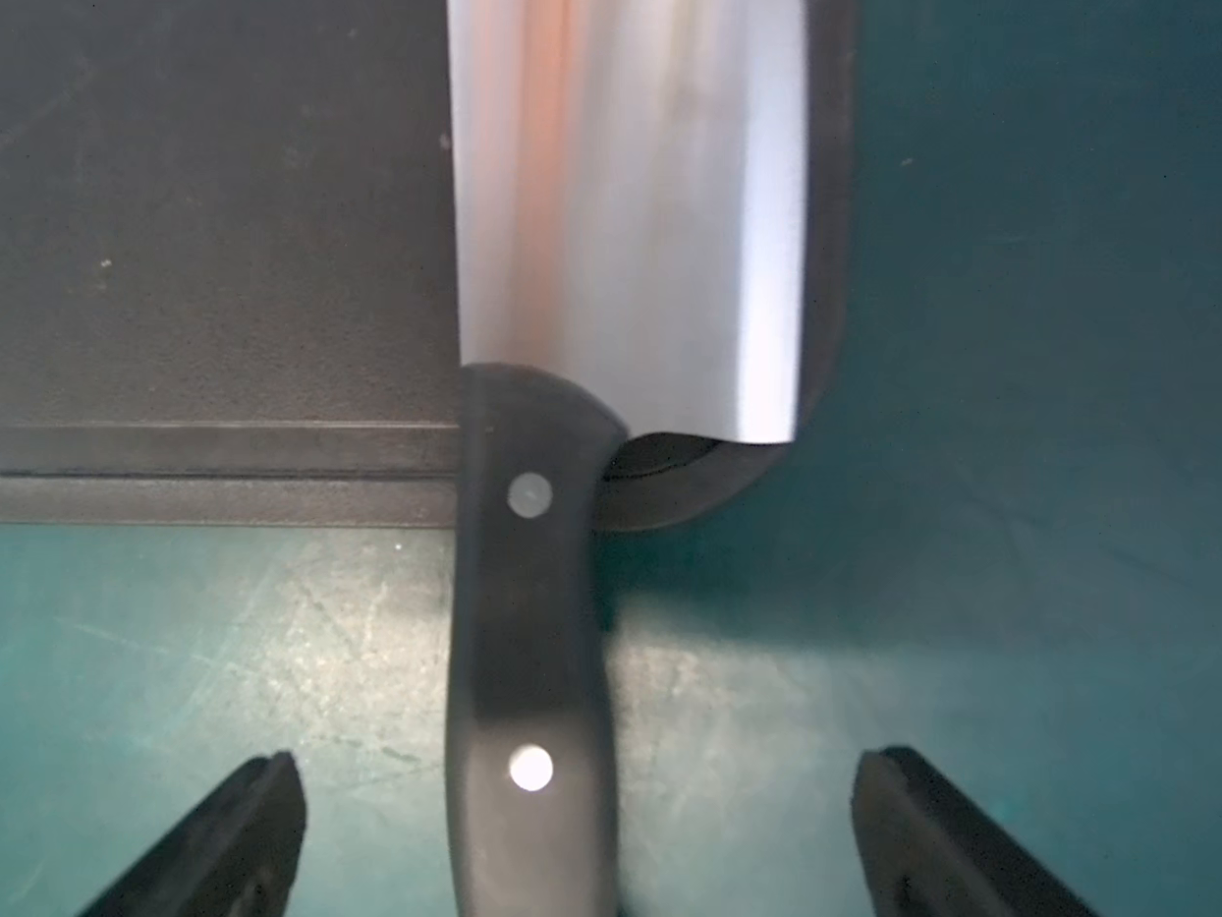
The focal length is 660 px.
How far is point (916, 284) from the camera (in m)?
0.131
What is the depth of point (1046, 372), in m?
0.131
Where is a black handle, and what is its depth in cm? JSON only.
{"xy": [527, 693], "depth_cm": 11.5}
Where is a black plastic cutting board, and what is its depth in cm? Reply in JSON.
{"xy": [36, 165], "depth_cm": 13.7}
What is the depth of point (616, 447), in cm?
13.3
